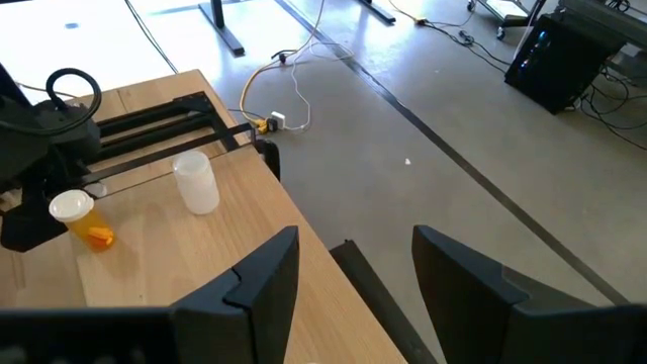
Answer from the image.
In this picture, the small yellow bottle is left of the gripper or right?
left
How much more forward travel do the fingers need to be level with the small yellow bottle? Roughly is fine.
approximately 0.13 metres
